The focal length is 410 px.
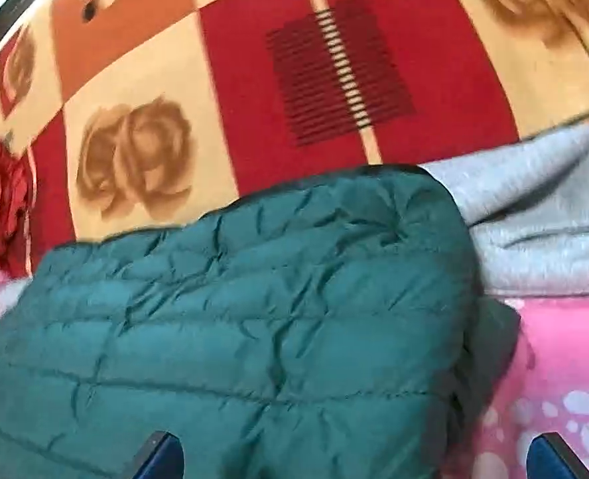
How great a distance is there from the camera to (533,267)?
24.1 centimetres

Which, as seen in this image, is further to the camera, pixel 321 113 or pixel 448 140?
pixel 321 113

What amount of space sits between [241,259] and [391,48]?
0.851 ft

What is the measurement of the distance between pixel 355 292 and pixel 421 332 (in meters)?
0.05

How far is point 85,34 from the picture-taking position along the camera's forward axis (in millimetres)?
497

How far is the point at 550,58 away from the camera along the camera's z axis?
304 millimetres

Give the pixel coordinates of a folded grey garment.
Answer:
[572, 219]

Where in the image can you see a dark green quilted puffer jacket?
[239,332]

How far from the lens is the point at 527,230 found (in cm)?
26.5

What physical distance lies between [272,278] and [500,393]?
14.0cm

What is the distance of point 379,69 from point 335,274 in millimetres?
250

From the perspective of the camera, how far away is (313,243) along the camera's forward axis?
238 mm

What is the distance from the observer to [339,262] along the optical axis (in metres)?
0.22

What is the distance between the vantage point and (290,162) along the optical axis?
408 millimetres

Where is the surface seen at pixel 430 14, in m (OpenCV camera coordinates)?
(0.121, -0.227, 0.344)

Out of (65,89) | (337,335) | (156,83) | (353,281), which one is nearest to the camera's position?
(337,335)

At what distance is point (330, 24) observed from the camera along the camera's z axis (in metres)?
0.38

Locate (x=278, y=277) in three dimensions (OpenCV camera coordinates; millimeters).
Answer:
(-9, 21, 225)

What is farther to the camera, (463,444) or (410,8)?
(410,8)
